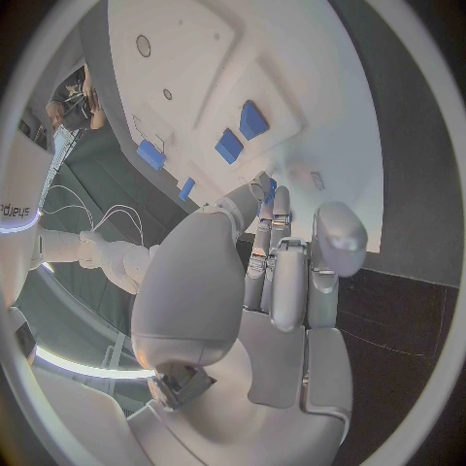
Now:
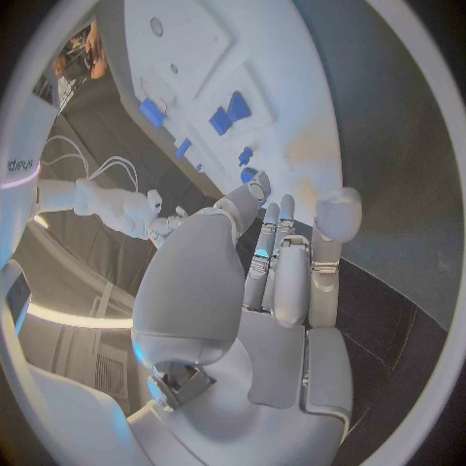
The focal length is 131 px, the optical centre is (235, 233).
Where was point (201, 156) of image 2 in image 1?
[207, 194]
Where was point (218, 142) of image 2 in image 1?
[227, 173]
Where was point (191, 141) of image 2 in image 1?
[195, 179]
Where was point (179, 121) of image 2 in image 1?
[179, 160]
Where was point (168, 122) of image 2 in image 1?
[168, 163]
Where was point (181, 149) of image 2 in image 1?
[184, 191]
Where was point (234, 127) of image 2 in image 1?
[246, 150]
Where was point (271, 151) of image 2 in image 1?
[294, 172]
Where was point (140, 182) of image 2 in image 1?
[144, 227]
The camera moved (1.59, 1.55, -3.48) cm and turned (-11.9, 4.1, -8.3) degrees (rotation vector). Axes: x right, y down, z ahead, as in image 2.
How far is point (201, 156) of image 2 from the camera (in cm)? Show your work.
Same point in image 1: (207, 194)
Lens distortion: too large to triangulate
Depth by eye ≈ 29.0 cm
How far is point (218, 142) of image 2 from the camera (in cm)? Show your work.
Same point in image 1: (227, 173)
Lens distortion: too large to triangulate
Depth by eye ≈ 20.3 cm
